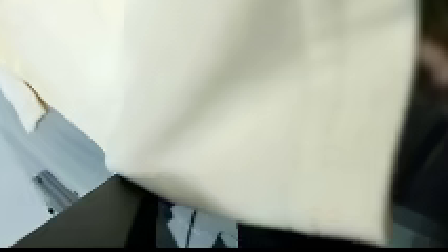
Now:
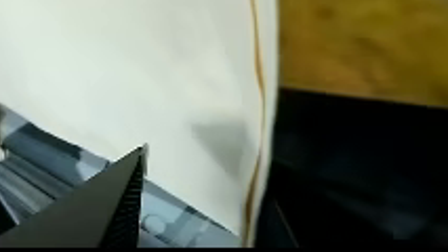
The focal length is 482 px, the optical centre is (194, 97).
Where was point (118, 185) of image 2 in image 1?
on the gripper
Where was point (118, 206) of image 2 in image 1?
on the gripper
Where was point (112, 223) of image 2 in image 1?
on the gripper
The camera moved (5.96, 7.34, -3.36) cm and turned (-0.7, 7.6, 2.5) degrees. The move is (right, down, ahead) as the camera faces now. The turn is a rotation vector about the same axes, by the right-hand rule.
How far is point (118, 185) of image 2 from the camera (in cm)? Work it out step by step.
Same point in image 1: it moves with the camera, so can't triangulate
Depth ≈ 15.9 cm
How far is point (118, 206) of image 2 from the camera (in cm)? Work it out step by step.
Same point in image 1: it moves with the camera, so can't triangulate
Depth ≈ 15.6 cm
